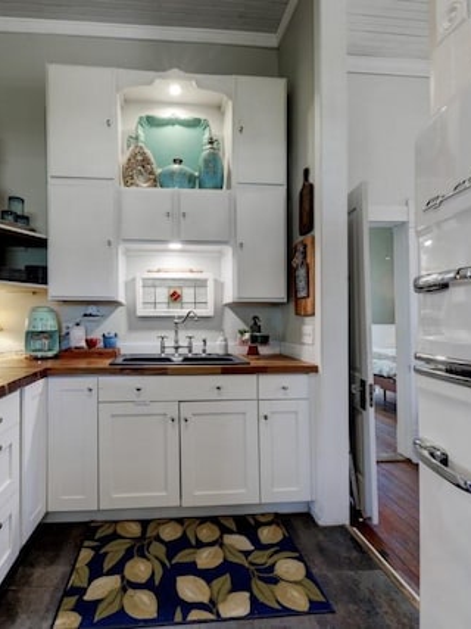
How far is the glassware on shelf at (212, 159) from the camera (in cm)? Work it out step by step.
Opposite edges: (211, 136), (211, 189)
Real span ≈ 36.3 cm
Apparent span = 189 - 136 = 53 px
Focal length ≈ 350 px
Distance from the camera = focal length * real span / apparent span = 350 * 36.3 / 53 = 239.7 cm
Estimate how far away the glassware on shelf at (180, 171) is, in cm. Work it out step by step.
Opposite edges: (157, 175), (198, 175)
Real span ≈ 27.9 cm
Apparent span = 198 - 157 = 41 px
Distance from the camera = focal length * real span / apparent span = 350 * 27.9 / 41 = 238.2 cm
